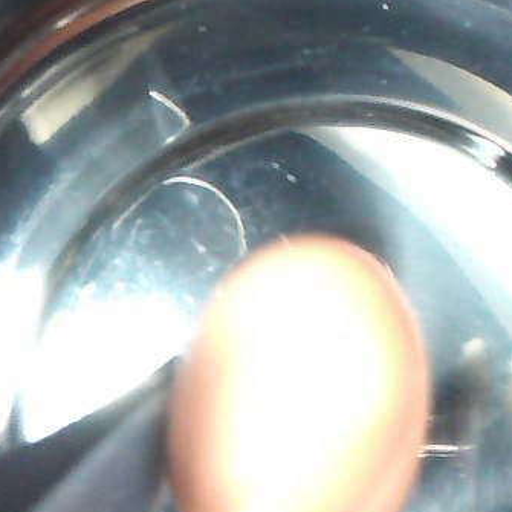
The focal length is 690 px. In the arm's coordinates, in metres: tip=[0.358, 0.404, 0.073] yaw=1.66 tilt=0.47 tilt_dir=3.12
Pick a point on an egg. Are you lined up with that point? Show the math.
Egg: pixel (298, 405)
Where the gripper would land: (349, 372)
Offset right in the image ≈ -0.009 m
Offset up in the image ≈ -0.001 m
Image right, in the arm's axes = (cos(yaw), sin(yaw)) = (cos(1.66), sin(1.66)) = (-0.089, 0.996)
Image up, in the arm's axes = (-sin(yaw), cos(yaw)) = (-0.996, -0.089)
Move = offset right × image right + offset up × image up = -0.009 × (-0.089, 0.996) + (-0.001) × (-0.996, -0.089) = (0.002, -0.009) m
Target = tip + move = (0.358, 0.404) + (0.002, -0.009) = (0.360, 0.395) m
Distance to move = √(0.002² + (-0.009)²) = 0.009 m
Lined up (within 0.02 m)? 0.009 < 0.02, so yes
